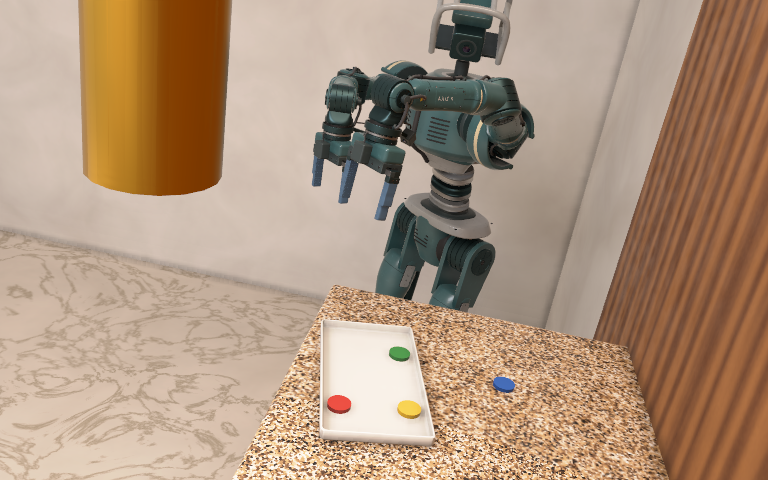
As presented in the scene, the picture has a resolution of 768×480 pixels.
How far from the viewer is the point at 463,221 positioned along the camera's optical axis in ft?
6.496

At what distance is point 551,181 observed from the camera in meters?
2.993

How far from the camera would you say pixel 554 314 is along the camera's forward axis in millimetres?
3077

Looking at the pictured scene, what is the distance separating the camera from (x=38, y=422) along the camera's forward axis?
2343 millimetres

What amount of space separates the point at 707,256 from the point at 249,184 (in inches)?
92.85

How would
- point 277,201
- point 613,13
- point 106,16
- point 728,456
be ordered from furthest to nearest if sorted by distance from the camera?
1. point 277,201
2. point 613,13
3. point 728,456
4. point 106,16

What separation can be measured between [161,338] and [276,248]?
0.716 meters

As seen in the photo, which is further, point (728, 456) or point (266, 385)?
point (266, 385)

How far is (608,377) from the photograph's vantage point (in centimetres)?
147.6

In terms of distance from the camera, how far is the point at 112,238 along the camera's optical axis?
346.9cm

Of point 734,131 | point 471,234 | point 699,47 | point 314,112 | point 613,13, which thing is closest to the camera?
point 734,131

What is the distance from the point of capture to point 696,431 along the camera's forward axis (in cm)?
113.1

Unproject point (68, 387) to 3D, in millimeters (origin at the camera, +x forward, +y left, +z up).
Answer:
(2529, 1171, -547)

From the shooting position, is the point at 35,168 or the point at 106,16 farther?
the point at 35,168

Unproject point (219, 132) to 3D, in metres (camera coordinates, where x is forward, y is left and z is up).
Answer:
(0.238, 0.057, 0.038)

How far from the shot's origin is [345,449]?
114.7 centimetres

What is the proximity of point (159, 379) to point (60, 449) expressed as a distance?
0.472 metres

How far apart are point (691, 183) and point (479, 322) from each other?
55.3 cm

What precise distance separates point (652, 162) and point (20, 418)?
2184 millimetres

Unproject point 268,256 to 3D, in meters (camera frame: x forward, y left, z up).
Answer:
(3.363, 0.570, -0.081)

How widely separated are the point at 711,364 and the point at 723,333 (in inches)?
2.32

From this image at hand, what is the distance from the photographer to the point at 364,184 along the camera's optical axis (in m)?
3.139

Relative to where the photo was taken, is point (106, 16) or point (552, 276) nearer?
point (106, 16)
